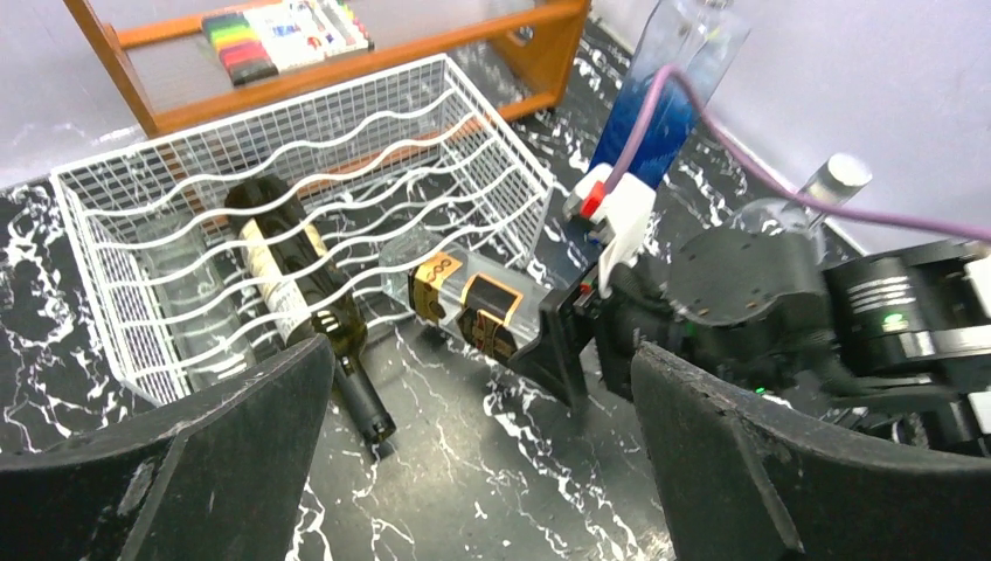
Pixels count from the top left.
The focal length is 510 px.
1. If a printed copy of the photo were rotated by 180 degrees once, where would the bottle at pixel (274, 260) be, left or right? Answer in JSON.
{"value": "right"}
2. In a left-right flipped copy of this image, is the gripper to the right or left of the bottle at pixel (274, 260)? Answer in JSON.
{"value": "left"}
